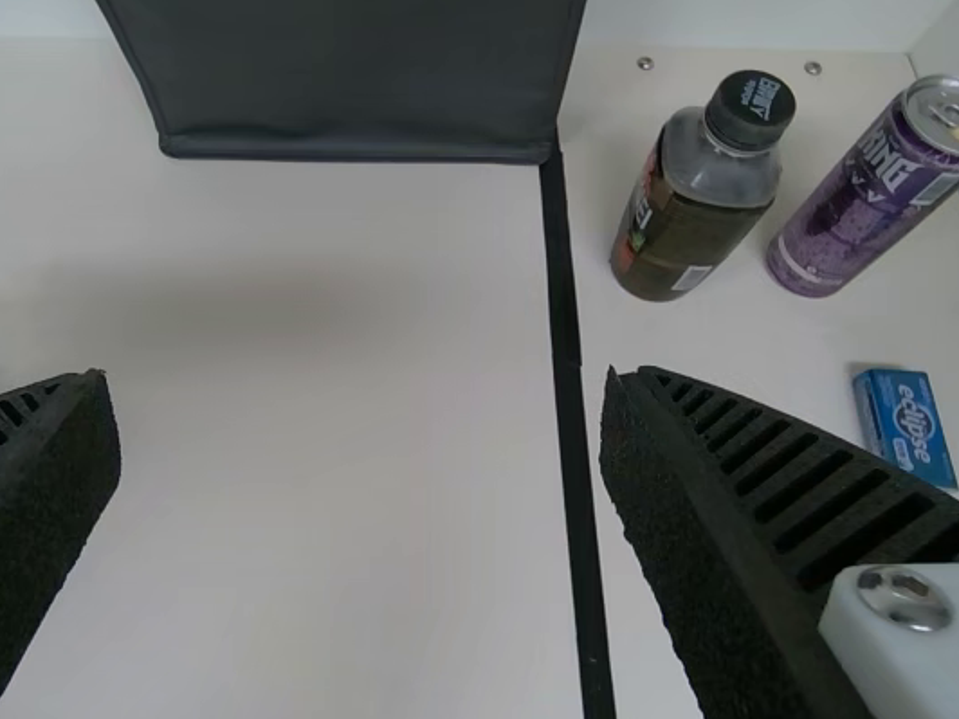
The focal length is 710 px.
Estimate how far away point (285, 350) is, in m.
0.474
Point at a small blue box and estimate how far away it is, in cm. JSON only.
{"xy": [896, 399], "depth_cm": 44.4}
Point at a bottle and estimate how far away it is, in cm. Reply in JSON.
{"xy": [707, 182], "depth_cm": 38.3}
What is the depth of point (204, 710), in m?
0.385
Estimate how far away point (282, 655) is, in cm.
39.7
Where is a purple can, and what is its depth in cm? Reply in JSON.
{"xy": [923, 146], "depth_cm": 36.6}
